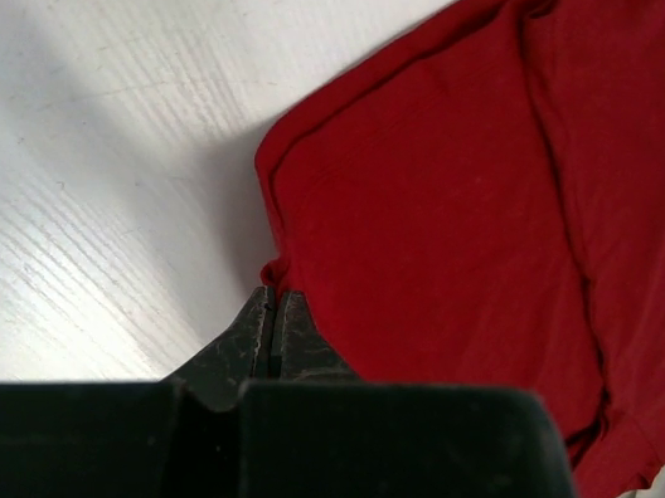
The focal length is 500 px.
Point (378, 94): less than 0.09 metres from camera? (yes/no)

no

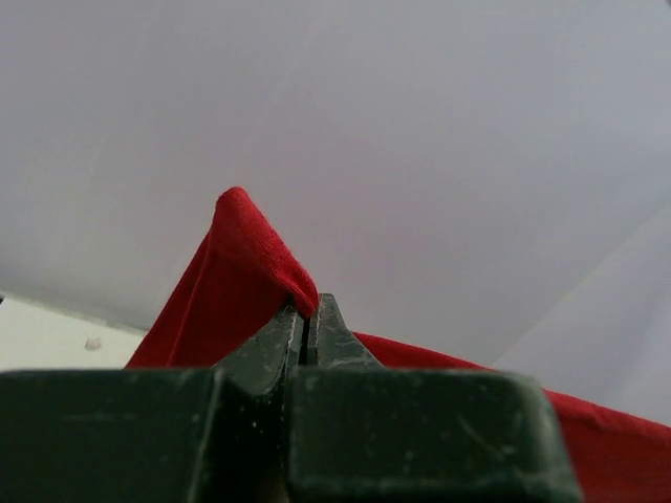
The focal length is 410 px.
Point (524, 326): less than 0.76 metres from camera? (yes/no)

no

